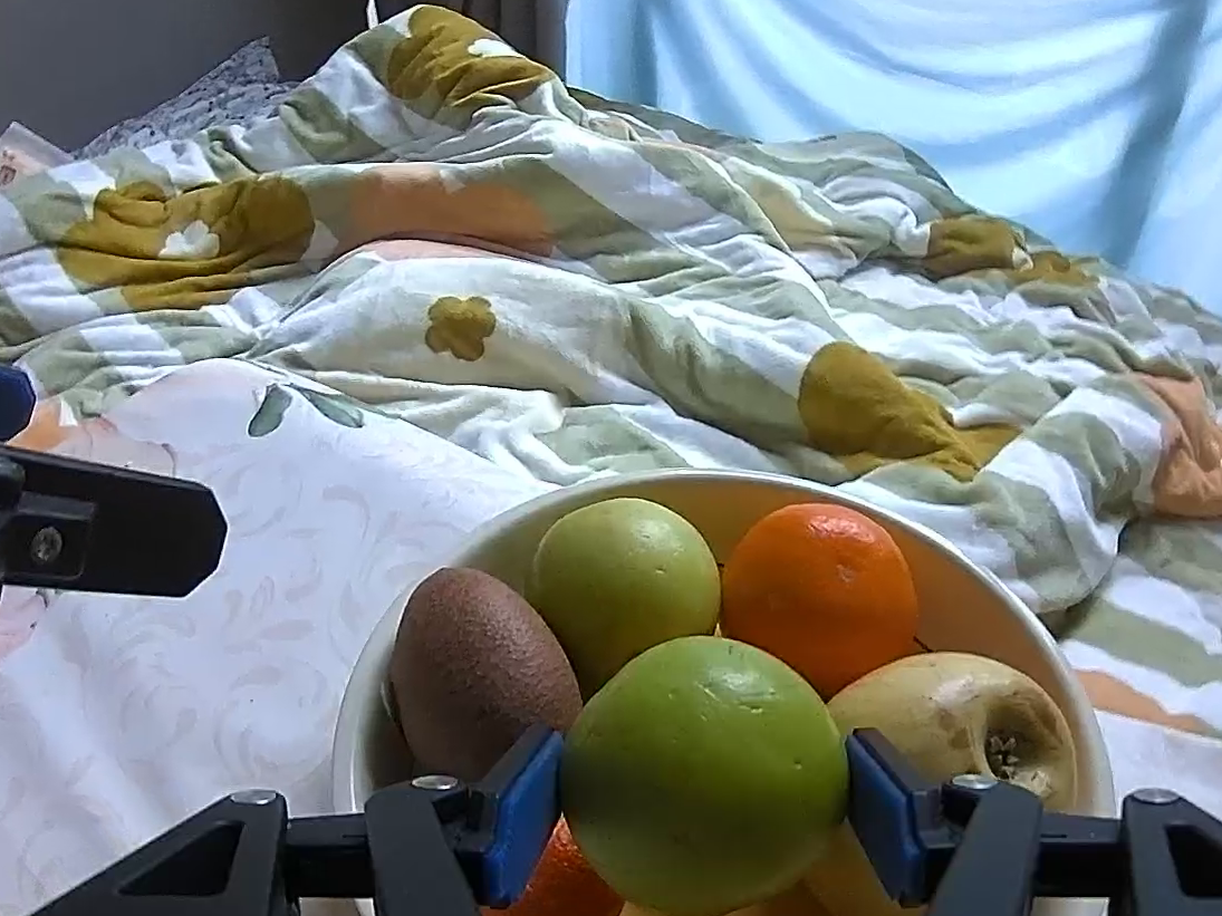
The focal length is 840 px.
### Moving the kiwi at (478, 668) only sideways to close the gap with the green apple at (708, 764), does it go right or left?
right

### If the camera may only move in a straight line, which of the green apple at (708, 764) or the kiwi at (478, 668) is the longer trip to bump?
the kiwi

